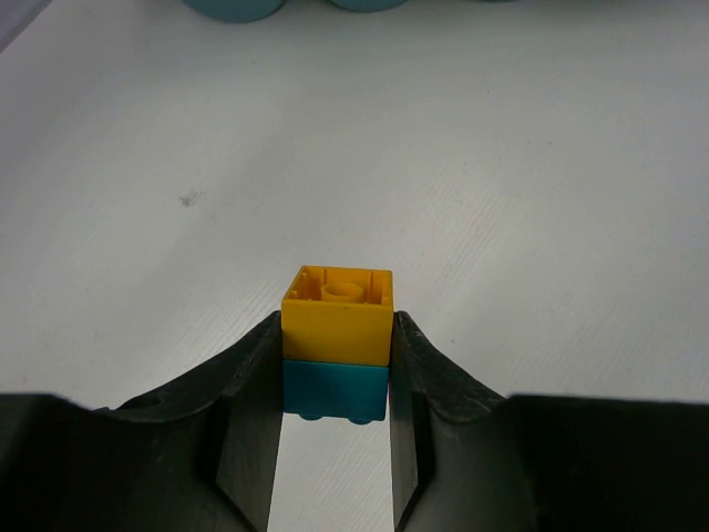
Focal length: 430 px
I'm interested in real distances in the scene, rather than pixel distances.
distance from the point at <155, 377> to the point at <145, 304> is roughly 60 mm
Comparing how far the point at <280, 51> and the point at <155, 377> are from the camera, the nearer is the point at <155, 377>.
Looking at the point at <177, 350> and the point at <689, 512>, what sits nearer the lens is the point at <689, 512>.
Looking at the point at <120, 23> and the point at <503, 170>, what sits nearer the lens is the point at <503, 170>.
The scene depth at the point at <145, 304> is 350 mm.
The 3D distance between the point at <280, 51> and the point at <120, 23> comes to 165 mm.
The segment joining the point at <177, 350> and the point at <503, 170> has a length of 299 mm.
